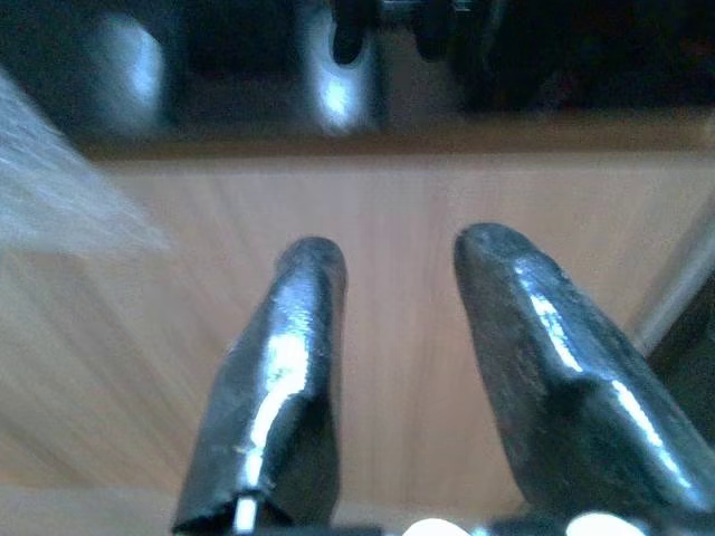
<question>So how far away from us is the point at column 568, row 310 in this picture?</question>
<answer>~0.061 m</answer>
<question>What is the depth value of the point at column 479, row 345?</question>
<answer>~0.091 m</answer>
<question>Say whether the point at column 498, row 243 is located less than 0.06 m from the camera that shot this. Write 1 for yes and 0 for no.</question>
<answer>0</answer>
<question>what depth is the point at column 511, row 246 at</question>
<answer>~0.077 m</answer>
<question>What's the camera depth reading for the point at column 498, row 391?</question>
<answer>~0.077 m</answer>
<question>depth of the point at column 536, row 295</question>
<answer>~0.065 m</answer>
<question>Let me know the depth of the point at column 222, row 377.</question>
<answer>~0.061 m</answer>
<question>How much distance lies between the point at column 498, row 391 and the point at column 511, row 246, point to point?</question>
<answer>~0.025 m</answer>
